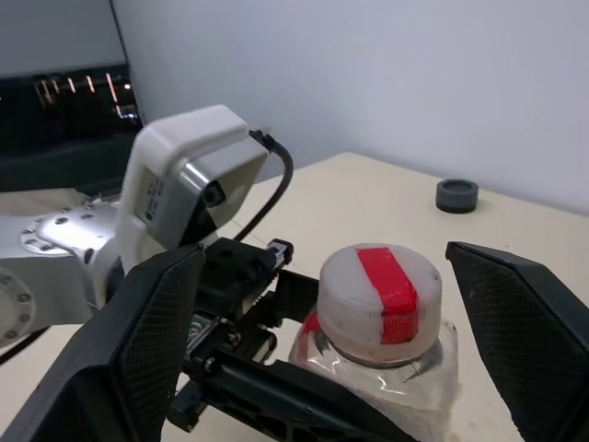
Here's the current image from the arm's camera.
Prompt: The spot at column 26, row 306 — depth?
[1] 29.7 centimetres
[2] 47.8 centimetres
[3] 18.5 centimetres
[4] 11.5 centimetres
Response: 3

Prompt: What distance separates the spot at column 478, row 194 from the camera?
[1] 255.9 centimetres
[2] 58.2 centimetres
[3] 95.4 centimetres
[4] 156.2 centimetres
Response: 2

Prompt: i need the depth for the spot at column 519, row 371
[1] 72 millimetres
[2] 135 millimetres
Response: 1

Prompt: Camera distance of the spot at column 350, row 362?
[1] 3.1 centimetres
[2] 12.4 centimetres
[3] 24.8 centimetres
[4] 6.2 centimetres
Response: 2

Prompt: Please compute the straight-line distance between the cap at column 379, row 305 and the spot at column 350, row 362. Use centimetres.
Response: 2.7 centimetres

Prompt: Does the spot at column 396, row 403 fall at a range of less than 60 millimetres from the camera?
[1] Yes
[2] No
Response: 2

